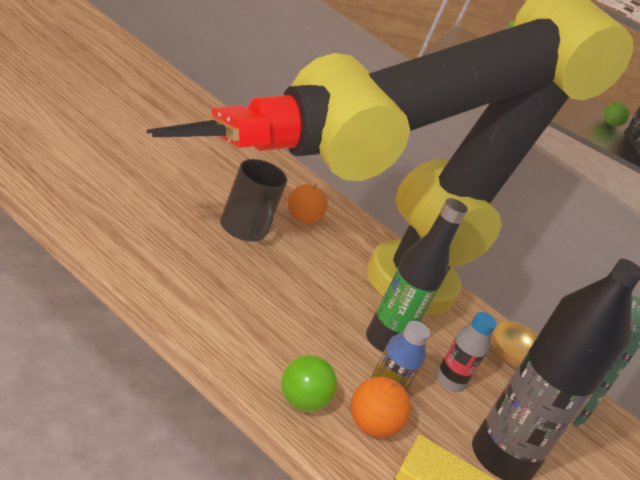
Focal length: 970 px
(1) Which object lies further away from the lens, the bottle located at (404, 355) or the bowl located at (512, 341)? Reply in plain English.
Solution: The bowl.
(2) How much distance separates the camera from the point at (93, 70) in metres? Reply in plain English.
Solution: The point at (93, 70) sits about 1.64 metres away.
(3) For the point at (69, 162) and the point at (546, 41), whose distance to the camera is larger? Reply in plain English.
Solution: The point at (69, 162) is deeper.
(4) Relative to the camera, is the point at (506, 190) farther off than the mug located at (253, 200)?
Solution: yes
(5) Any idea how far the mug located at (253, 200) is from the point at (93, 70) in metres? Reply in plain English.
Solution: Straight line: 0.46 metres.
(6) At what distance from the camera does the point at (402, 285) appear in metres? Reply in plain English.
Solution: It's roughly 1.25 metres from the lens.
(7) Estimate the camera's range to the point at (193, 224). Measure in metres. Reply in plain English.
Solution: Close to 1.39 metres.
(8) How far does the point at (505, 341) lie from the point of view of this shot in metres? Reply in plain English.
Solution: Approximately 1.42 metres.
